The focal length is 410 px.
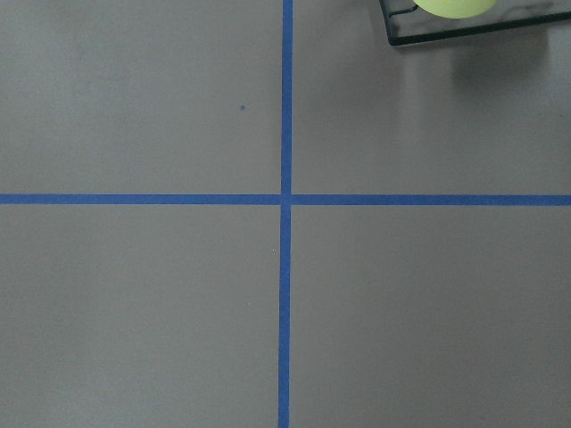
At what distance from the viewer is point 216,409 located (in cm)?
38.3

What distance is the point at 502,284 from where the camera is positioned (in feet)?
1.239

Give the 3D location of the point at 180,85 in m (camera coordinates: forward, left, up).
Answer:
(0.414, 0.105, 0.131)

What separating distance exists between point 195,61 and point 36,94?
6.63 inches

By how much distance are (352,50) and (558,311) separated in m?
0.310

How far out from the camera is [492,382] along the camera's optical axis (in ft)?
1.215

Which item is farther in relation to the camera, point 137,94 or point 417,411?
point 137,94

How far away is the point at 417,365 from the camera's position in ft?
1.234

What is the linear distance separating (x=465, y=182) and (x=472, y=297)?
106 mm

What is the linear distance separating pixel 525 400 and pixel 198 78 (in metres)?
0.429

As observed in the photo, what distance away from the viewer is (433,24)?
15.70 inches

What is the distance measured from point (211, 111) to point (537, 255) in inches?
13.22

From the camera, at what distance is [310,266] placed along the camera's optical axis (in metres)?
0.390

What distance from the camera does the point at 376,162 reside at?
39.5cm

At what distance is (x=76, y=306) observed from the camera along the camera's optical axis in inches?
15.77

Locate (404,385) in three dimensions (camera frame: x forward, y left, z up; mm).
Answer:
(375, -108, -154)

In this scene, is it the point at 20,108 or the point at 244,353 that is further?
the point at 20,108

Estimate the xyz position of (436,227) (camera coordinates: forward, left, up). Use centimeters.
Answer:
(38.6, -14.1, -1.1)

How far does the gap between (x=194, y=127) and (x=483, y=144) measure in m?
0.277

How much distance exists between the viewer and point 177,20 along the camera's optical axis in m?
0.420

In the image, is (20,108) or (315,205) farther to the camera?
(20,108)
